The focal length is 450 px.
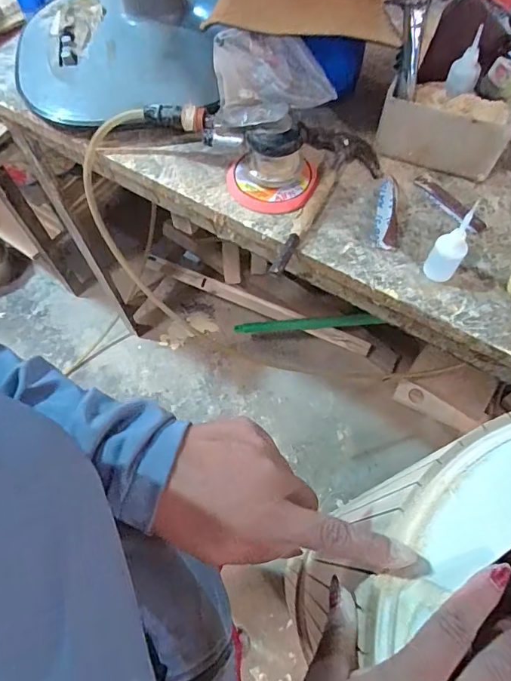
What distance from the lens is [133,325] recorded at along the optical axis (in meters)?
1.422

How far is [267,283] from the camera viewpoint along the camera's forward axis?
1371 mm

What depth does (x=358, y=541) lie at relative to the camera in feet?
0.817

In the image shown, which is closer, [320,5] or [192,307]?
[320,5]

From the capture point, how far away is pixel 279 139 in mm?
502

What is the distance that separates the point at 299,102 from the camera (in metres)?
0.530

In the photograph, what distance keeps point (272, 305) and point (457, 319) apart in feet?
2.814

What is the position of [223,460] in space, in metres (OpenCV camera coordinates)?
(-0.019, 0.071, 0.264)

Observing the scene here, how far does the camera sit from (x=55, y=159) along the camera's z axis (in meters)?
1.197

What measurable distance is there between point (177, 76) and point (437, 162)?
0.353 m

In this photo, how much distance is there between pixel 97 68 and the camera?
0.607 m

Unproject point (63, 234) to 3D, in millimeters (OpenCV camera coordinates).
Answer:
(-573, -318, 1340)

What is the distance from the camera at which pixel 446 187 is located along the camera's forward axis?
1.893ft

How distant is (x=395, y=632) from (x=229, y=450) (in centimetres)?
13.4

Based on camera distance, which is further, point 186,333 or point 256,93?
point 186,333

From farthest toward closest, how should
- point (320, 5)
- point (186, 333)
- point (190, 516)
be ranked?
point (186, 333)
point (320, 5)
point (190, 516)

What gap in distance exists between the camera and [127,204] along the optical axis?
142.2 centimetres

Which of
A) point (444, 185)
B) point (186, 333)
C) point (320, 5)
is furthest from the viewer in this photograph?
point (186, 333)

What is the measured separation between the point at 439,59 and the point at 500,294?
29.4 centimetres

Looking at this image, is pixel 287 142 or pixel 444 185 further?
pixel 444 185

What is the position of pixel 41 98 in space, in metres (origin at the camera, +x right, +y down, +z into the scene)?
(-0.296, -0.334, 0.618)

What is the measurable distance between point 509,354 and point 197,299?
3.569 ft

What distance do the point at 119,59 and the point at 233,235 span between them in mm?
278
